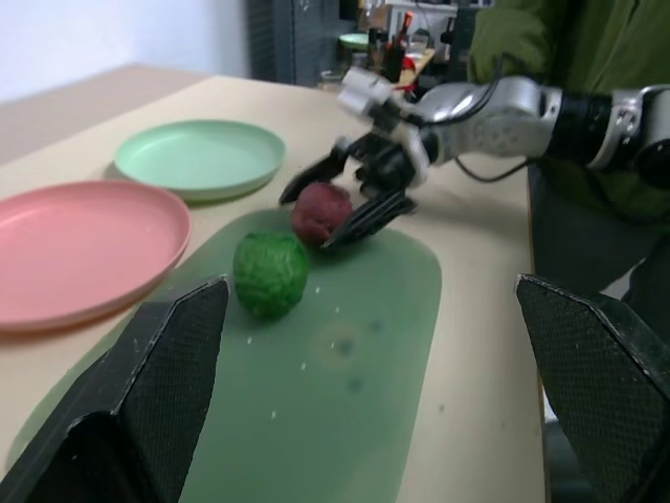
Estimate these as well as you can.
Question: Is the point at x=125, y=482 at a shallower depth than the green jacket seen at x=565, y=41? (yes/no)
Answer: Yes

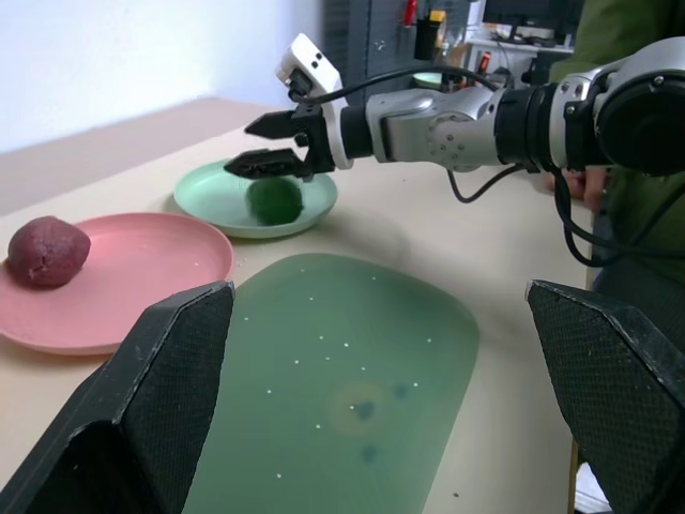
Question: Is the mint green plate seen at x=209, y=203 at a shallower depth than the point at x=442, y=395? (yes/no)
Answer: No

